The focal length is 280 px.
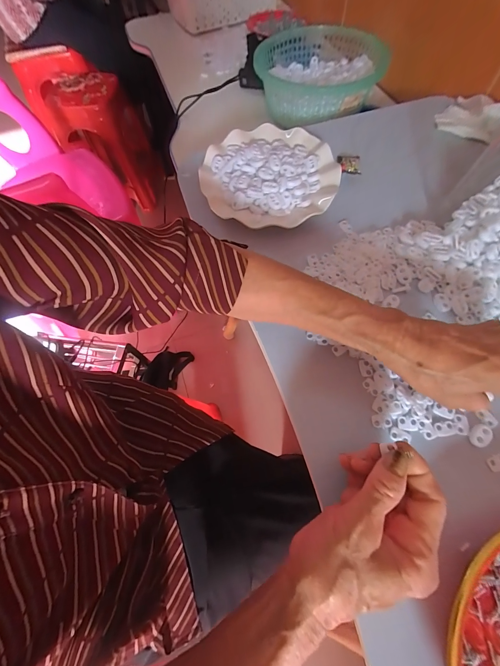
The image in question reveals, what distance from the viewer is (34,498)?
0.655 ft

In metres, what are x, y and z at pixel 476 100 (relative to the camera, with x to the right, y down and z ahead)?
(0.338, -0.348, 0.412)

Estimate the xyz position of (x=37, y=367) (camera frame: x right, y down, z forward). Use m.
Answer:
(-0.157, 0.025, 0.203)

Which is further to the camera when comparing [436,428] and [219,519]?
[219,519]

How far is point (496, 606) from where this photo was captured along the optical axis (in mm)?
199

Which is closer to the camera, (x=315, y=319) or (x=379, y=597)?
(x=379, y=597)

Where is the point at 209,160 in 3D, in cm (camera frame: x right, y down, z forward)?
(-5.5, -23.4, 37.3)

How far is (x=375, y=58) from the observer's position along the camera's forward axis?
0.482m

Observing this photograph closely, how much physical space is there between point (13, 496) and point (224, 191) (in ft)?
1.204

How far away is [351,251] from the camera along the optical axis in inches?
13.15

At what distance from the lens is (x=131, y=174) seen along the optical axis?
1586 mm

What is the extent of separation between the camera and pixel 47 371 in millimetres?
212

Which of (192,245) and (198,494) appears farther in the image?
(198,494)

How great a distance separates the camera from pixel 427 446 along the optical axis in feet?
0.825

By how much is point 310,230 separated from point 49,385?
1.030ft

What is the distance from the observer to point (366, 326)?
223 mm

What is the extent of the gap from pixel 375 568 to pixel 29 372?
0.863 ft

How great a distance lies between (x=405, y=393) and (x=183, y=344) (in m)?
0.910

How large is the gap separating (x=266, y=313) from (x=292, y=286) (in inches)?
1.35

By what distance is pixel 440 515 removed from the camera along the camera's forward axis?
177 mm

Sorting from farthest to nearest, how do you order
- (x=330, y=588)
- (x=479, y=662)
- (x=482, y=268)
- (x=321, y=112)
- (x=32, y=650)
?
(x=321, y=112) → (x=482, y=268) → (x=32, y=650) → (x=479, y=662) → (x=330, y=588)

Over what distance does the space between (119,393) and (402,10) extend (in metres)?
1.119

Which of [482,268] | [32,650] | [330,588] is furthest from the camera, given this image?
[482,268]
